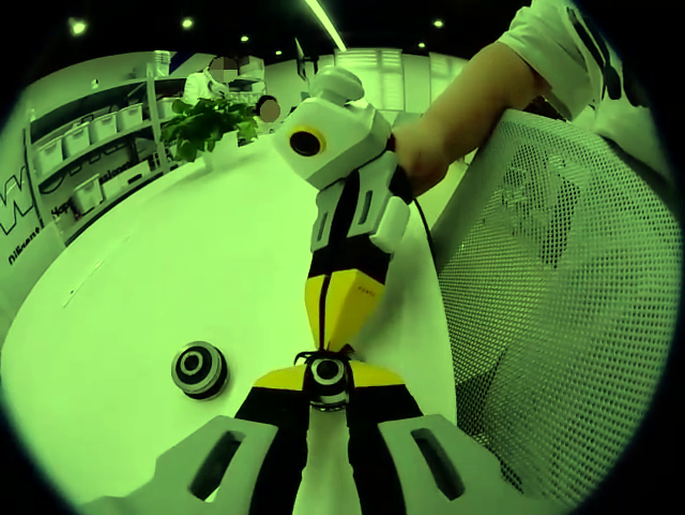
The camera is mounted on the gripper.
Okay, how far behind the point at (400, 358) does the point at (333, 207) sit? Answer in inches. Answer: 1.1
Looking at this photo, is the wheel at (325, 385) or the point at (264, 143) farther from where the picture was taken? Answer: point at (264, 143)
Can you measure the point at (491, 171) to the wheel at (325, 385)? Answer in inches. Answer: 9.6
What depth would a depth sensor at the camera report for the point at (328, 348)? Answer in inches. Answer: 4.8
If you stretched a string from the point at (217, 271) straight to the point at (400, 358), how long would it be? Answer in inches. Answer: 8.0
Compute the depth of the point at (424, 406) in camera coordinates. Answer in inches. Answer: 4.4
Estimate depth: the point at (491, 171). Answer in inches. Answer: 7.2
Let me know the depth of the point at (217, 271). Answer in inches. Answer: 8.9
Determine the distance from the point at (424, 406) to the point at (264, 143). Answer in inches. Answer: 52.1
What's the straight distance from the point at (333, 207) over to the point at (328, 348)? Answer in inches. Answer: 4.0
